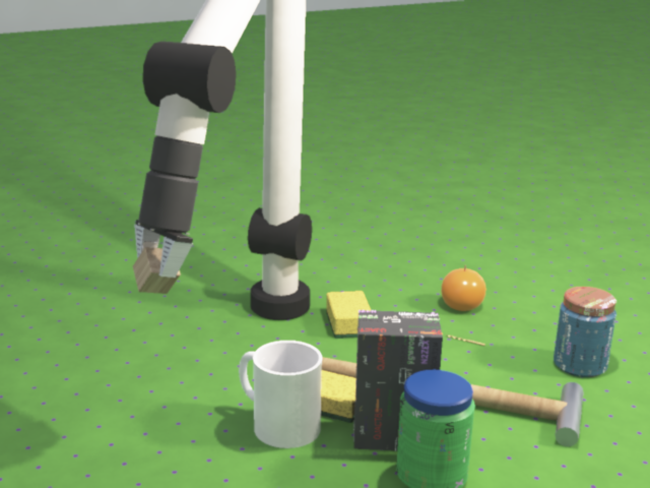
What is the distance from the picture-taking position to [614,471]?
1015mm

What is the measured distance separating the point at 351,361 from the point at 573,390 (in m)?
0.30

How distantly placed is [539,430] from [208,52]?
60.5 cm

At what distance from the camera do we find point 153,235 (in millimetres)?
1001

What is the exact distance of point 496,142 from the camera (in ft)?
7.63

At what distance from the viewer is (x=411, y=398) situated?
3.066ft

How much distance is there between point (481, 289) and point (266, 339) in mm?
346

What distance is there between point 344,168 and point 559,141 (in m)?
0.64

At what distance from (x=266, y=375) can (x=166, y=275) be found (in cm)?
16.9

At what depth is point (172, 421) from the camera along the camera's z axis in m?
1.08

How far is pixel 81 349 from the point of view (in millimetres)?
1248

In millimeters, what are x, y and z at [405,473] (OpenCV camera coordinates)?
(89, 253, 967)

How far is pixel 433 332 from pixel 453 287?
1.254ft

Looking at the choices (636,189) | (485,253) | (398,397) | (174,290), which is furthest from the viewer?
(636,189)

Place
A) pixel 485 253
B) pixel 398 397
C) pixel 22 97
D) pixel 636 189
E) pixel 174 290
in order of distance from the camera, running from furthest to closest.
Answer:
pixel 22 97 > pixel 636 189 > pixel 485 253 > pixel 174 290 > pixel 398 397

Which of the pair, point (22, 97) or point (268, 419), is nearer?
point (268, 419)

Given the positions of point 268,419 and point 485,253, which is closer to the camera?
point 268,419

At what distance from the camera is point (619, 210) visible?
1.84 metres

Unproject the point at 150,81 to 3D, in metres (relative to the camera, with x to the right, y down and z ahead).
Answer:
(-0.189, -0.175, 0.938)

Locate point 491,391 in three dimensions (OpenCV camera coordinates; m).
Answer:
(0.212, 0.189, 1.121)

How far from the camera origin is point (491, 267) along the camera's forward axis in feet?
5.09

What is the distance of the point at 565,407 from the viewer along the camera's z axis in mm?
1092

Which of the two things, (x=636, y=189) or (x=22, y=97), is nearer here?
(x=636, y=189)
